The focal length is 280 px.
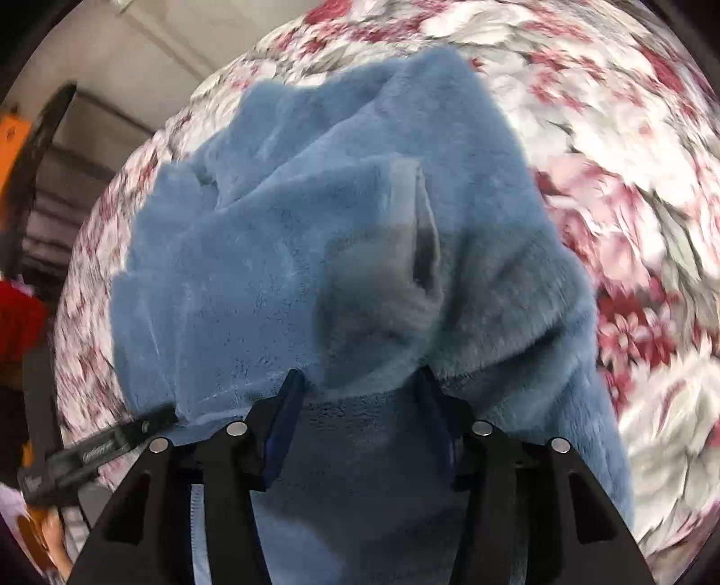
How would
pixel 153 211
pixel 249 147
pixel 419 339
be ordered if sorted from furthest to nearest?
pixel 153 211, pixel 249 147, pixel 419 339

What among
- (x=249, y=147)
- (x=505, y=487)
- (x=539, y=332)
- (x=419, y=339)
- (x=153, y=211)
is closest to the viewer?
(x=505, y=487)

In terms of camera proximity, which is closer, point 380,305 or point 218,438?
point 218,438

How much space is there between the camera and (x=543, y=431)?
0.07m

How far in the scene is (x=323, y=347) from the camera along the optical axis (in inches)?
4.33

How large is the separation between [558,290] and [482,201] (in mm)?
41

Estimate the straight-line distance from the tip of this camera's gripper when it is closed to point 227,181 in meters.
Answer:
0.16

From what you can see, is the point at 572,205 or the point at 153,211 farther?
the point at 153,211

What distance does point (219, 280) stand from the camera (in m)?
0.13

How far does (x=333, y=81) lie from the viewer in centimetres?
13.6

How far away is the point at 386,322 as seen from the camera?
98 mm

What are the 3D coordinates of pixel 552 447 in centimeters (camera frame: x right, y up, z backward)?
(5.6, -4.2, -6.0)

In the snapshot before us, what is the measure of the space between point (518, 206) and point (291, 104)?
0.526ft

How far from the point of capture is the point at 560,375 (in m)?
0.07

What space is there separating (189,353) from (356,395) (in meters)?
0.11

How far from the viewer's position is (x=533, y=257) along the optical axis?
78 millimetres

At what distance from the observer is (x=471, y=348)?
0.292 feet

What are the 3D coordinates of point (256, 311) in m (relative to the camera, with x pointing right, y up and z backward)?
(-0.049, -0.002, -0.123)

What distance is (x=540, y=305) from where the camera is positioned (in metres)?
0.07

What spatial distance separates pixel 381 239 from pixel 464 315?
3.9 centimetres

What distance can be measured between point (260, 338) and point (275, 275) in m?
0.03

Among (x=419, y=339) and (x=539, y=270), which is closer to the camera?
(x=539, y=270)

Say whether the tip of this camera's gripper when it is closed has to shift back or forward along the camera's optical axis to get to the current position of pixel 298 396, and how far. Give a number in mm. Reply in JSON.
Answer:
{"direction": "back", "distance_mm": 26}

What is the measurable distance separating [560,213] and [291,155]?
14.4 cm

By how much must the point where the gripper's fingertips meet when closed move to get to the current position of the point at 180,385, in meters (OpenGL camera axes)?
(-0.122, -0.017, -0.023)

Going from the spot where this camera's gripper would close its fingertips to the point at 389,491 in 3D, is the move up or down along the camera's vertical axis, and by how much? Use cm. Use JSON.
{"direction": "down", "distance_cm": 3.6}

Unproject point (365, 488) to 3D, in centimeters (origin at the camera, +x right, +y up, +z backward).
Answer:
(0.2, -7.4, -9.5)
